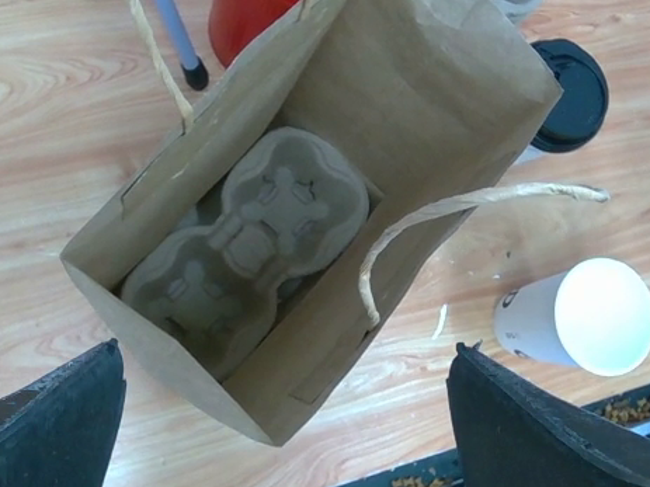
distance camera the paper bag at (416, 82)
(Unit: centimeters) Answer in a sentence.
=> The range from the camera to the paper bag at (416, 82) is 35.6 centimeters.
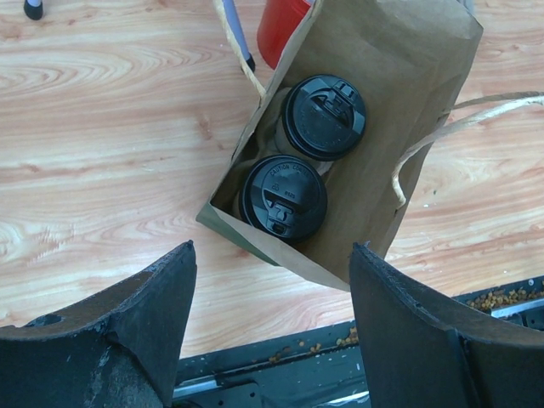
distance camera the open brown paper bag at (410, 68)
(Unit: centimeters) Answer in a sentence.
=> The range from the camera to the open brown paper bag at (410, 68) is 32.5 centimeters.
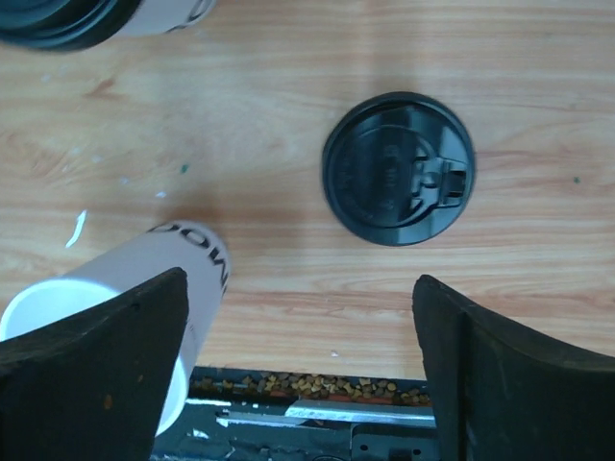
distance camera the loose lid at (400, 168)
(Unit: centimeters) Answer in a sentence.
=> The range from the camera to the loose lid at (400, 168) is 22.9 centimeters.
